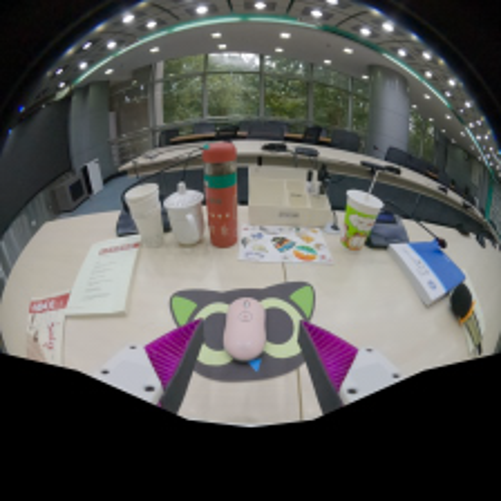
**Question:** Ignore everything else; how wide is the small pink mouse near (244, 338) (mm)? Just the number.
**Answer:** 54

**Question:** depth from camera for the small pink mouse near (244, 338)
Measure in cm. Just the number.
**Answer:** 23.1

